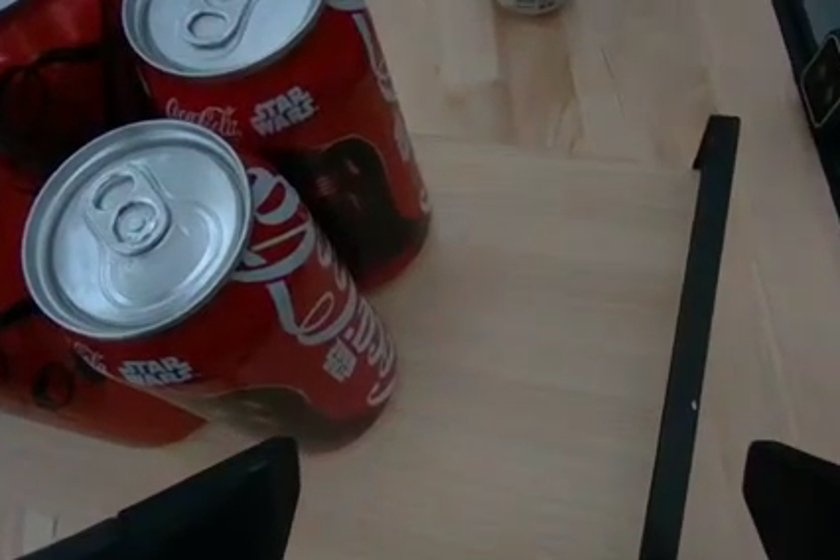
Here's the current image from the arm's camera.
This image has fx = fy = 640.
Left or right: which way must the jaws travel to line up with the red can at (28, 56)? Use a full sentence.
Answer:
The side of the gripper that the red can at (28, 56) is on is the left.
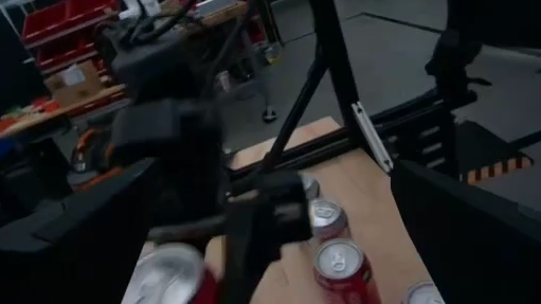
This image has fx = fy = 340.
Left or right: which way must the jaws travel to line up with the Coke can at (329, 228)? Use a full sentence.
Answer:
The side of the gripper that the Coke can at (329, 228) is on is the right.
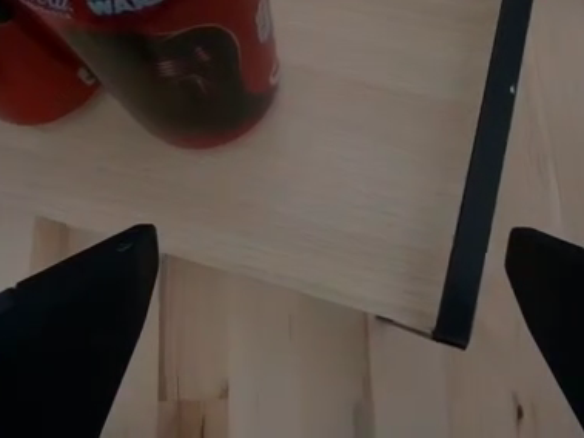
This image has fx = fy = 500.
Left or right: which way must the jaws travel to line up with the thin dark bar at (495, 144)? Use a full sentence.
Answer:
The side of the gripper that the thin dark bar at (495, 144) is on is the right.
